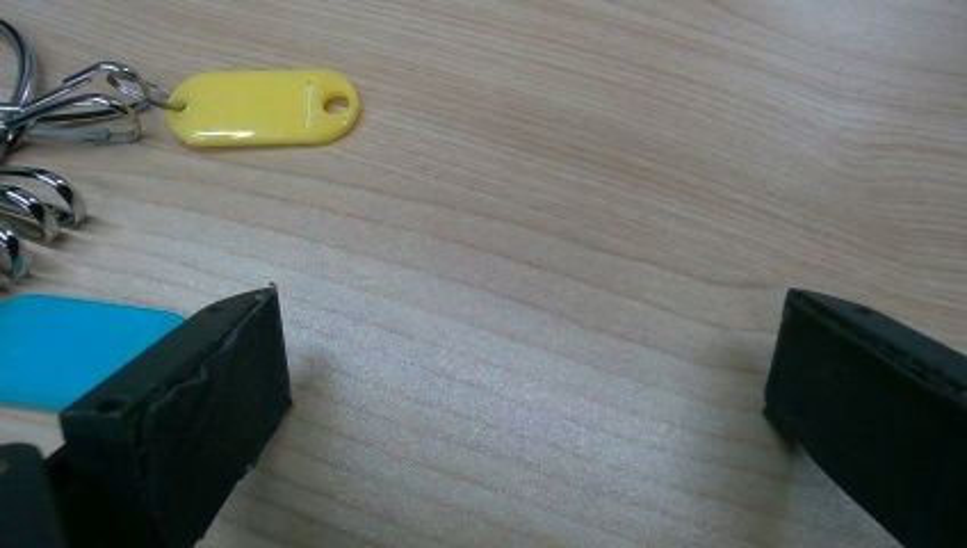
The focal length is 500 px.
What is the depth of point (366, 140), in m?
0.125
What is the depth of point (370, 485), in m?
0.089
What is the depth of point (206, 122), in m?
0.122
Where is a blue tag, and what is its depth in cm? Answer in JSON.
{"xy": [71, 339], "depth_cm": 9.7}
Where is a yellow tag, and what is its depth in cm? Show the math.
Pixel: (249, 108)
Endpoints: (183, 108), (359, 108)
Size in the image = 359 - 183 = 176 px
True size ≈ 4.4 cm
Depth = focal length * true size / size in the image = 500 * 4.4 / 176 = 12.5 cm
